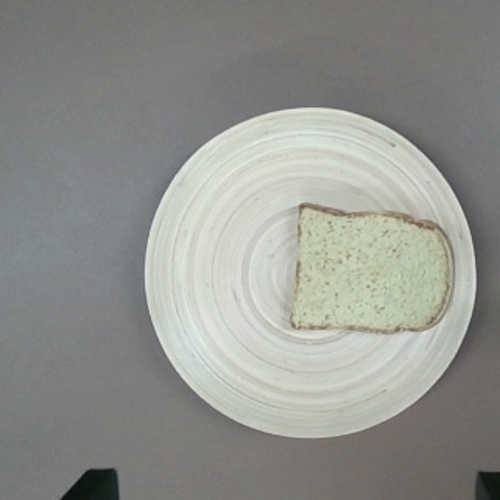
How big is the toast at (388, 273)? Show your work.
True span ≈ 14.5 cm
Edge pixels: (296, 266), (454, 278)
Apparent span = sqrt((454 - 296)^2 + (278 - 266)^2) = 158 px
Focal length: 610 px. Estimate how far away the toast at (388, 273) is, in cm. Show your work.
Depth = focal length * true span / apparent span = 610 * 14.5 / 158 = 56.0 cm
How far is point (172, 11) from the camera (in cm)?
57.0
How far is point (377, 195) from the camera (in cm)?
55.5
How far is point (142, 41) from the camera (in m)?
0.57
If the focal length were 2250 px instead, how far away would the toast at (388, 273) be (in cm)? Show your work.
Depth = focal length * true span / apparent span = 2250 * 14.5 / 158 = 206.5 cm
